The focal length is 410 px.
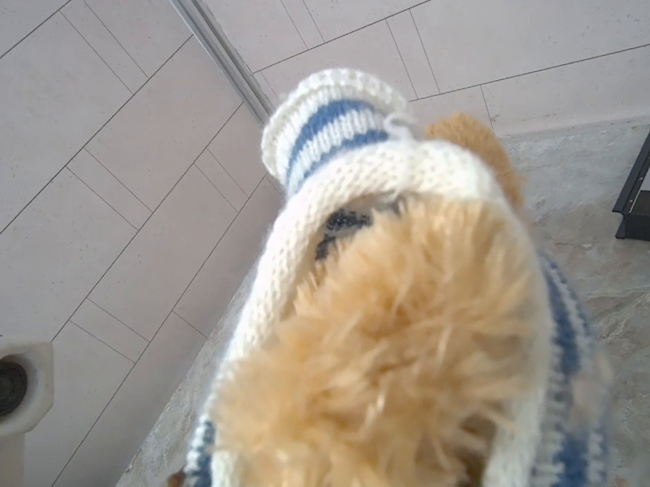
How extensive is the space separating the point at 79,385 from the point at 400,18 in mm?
670

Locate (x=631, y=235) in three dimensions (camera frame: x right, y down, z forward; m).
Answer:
(0.298, -0.006, 0.402)

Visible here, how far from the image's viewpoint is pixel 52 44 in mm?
590

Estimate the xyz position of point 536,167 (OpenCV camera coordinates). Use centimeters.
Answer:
(26.8, -8.7, 53.0)

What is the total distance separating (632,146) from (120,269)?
707 millimetres

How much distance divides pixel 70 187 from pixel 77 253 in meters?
0.089

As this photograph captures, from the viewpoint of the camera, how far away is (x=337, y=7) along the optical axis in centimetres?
60.6

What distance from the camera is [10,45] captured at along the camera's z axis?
55.8 cm

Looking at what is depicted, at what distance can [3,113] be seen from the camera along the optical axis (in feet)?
1.814

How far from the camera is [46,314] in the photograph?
583 millimetres

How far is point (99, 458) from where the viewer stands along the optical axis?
0.629m

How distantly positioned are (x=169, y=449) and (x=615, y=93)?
2.353ft

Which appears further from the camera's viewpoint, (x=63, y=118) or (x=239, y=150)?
(x=239, y=150)

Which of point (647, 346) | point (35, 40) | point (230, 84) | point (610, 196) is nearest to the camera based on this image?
point (647, 346)

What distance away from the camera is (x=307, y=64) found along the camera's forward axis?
0.708 metres

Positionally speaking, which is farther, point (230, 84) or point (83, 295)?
point (230, 84)

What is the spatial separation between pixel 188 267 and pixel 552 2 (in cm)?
63.1

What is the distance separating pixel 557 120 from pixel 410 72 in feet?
0.703

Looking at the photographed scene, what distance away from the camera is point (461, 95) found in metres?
0.611

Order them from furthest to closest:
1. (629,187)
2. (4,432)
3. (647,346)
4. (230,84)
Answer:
(230,84) > (629,187) > (647,346) > (4,432)

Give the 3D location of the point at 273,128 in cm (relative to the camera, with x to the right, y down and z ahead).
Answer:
(-1.5, -2.9, 11.8)

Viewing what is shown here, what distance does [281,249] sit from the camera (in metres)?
0.086

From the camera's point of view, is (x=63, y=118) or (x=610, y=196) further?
(x=63, y=118)
